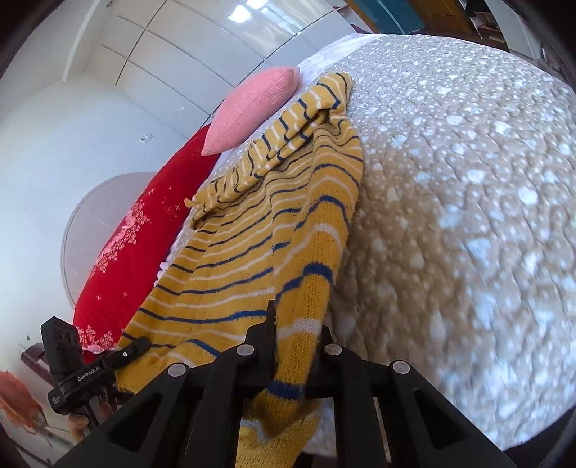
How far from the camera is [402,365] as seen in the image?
6.5cm

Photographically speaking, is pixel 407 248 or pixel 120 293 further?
pixel 120 293

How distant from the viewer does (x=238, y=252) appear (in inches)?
10.05

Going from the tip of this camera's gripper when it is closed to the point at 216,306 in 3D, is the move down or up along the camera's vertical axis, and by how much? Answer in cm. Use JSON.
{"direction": "down", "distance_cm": 2.7}

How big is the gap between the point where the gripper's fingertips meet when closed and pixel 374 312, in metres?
0.053

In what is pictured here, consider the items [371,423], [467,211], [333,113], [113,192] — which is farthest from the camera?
[113,192]

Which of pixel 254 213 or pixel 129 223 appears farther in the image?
pixel 129 223

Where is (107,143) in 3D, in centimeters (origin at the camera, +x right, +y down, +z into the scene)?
(-168.7, -99.6, 141.7)

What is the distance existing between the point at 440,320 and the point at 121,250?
785mm

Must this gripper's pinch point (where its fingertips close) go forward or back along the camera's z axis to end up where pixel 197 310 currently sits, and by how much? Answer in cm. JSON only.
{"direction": "forward", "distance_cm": 11.6}

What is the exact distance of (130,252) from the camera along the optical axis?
0.594m

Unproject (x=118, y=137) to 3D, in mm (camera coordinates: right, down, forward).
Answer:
(-1653, -1099, 1530)

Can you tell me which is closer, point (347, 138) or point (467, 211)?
point (467, 211)

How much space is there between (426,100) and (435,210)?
5.64 inches

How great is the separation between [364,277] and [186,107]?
2653 mm

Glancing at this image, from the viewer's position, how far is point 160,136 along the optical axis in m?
1.973

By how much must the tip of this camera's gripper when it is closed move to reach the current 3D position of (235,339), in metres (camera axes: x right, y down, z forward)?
(-0.040, 0.036, 0.032)

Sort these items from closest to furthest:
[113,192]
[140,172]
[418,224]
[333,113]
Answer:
[418,224]
[333,113]
[113,192]
[140,172]

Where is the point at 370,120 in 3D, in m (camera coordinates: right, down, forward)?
(0.100, -0.149, 0.212)

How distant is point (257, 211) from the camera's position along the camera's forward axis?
273 mm

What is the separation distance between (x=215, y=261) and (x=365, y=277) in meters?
0.214

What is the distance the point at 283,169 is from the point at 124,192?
1826 mm

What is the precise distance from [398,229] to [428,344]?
7.5cm

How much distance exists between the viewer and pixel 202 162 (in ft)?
2.995

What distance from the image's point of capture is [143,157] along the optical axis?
1729 mm

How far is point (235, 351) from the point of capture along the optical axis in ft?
0.252

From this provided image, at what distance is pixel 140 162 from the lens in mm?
1695
